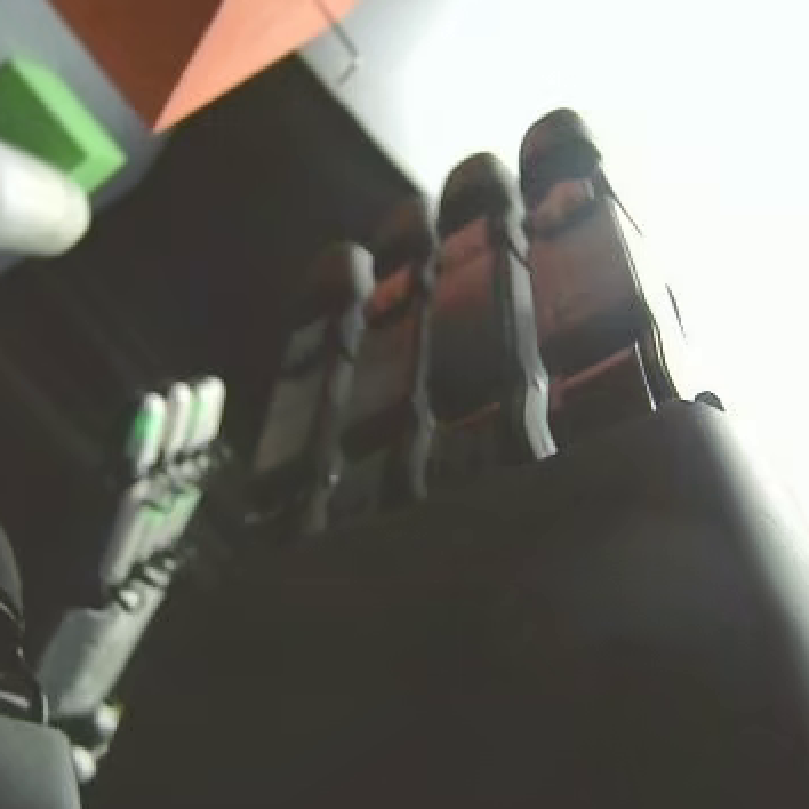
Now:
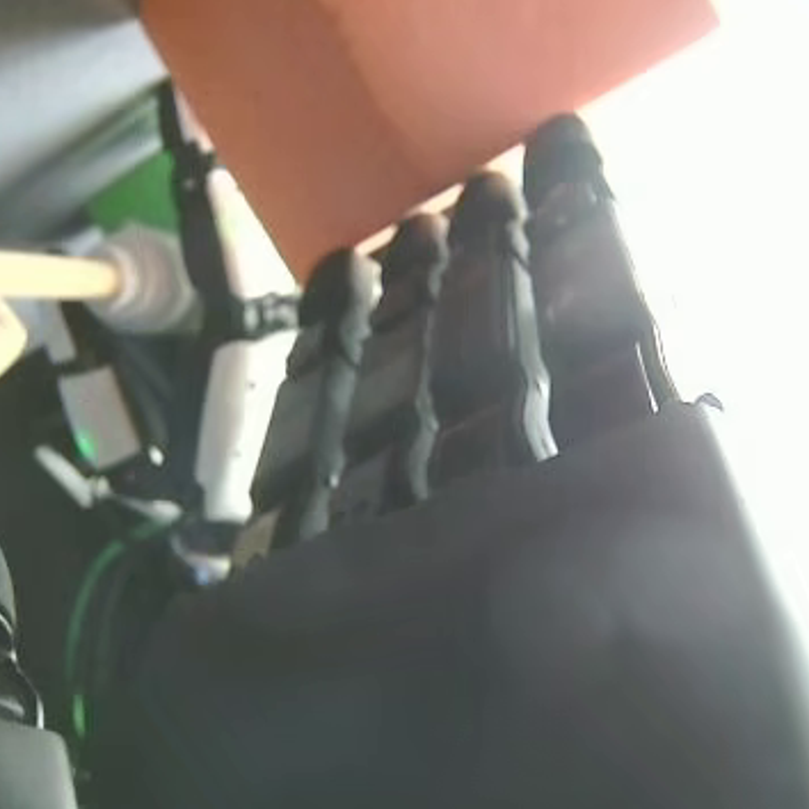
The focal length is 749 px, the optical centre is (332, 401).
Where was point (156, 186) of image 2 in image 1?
[2, 102]
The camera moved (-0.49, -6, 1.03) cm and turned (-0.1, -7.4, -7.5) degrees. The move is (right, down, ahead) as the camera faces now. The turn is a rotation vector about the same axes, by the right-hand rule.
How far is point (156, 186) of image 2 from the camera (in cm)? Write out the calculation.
Match in image 1: (2, 102)
Lens distortion: small
Without the rotation = (2, 102) rotated by (0.1, 7.4, 7.5) degrees = (151, 81)
Disparity in y = 81 - 186 = -105 px
Pixels from centre = 81 - 401 = -320 px
Depth = (focal length * move down - pixels from centre * move ahead) / disparity = (749 * (-6) - (-320) * 1.03) / (-105) = (-4494 - (-329.6)) / (-105) = -4164.4 / (-105) = 39.7 cm
